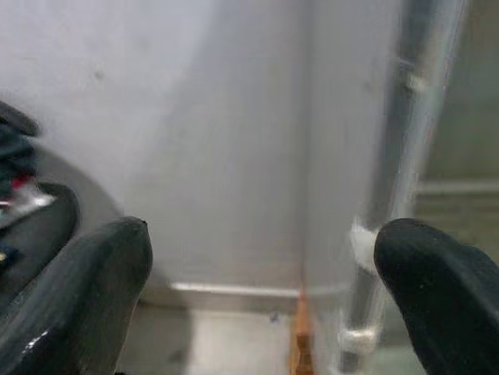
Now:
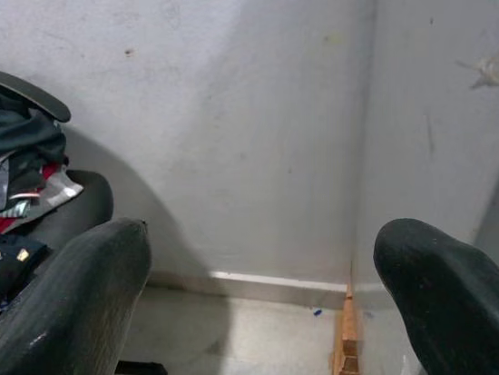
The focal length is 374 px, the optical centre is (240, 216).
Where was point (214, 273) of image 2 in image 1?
[175, 285]
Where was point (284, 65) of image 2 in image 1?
[239, 90]
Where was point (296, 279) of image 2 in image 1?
[253, 286]
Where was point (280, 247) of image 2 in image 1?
[238, 256]
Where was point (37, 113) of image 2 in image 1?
[7, 128]
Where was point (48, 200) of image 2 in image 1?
[18, 209]
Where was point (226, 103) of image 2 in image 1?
[187, 122]
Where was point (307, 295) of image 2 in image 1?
[263, 302]
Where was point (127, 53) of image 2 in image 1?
[97, 76]
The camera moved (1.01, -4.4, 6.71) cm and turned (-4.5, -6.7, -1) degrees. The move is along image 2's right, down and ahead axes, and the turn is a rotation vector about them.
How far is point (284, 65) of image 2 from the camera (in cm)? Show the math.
In image 1: (239, 90)
Lens distortion: small
Without the rotation = (239, 90) rotated by (4.5, 6.7, 1) degrees = (286, 56)
Parallax in y = 56 - 65 = -9 px, too small to triangulate
Depth ~ 58.7 cm
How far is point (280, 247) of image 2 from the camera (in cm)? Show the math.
In image 1: (238, 256)
Lens distortion: small
Without the rotation = (238, 256) rotated by (4.5, 6.7, 1) degrees = (281, 227)
Parallax in y = 227 - 247 = -20 px
Pixels from centre = 227 - 216 = 11 px
Depth = (focal length * move down - pixels from centre * move ahead) / parallax = (374 * (-4.4) - 11 * 6.71) / (-20) = (-1645.6 - 73.81) / (-20) = -1719.41 / (-20) = 86.0 cm
